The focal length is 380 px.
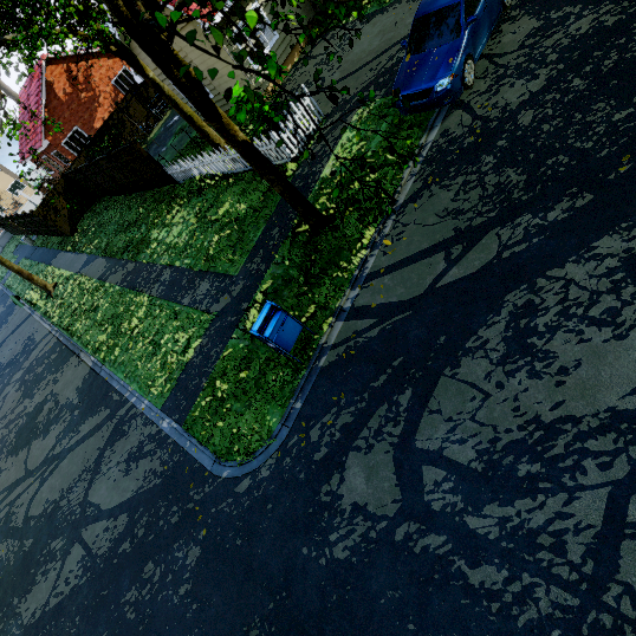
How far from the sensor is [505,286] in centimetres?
583

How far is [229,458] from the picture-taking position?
7.44m

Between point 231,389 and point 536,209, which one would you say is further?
point 231,389

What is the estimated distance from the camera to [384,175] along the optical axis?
902cm

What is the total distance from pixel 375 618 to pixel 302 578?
1.22 m

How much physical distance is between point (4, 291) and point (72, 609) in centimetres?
3184

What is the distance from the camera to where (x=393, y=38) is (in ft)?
39.7

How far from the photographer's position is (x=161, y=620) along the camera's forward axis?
6.52 meters

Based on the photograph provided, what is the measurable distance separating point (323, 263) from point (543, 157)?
15.0ft

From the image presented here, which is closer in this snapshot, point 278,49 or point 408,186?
point 408,186

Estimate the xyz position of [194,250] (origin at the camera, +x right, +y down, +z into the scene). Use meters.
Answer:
(-4.16, -2.30, 12.84)

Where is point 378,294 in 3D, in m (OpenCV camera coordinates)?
(1.18, -0.45, 7.28)

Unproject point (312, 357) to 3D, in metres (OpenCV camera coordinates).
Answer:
(-0.10, 0.78, 7.45)

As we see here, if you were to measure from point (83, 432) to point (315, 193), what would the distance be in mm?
9837

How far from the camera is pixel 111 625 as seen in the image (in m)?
7.11

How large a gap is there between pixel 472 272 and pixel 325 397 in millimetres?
3328

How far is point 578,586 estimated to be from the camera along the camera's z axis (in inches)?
149

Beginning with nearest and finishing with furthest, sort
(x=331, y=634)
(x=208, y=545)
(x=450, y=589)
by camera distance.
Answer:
(x=450, y=589), (x=331, y=634), (x=208, y=545)

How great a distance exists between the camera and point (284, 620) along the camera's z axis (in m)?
5.32

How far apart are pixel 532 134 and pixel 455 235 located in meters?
2.43

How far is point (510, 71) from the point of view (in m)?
8.24

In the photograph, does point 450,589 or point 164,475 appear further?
point 164,475

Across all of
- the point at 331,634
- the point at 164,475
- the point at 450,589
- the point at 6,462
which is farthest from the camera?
the point at 6,462
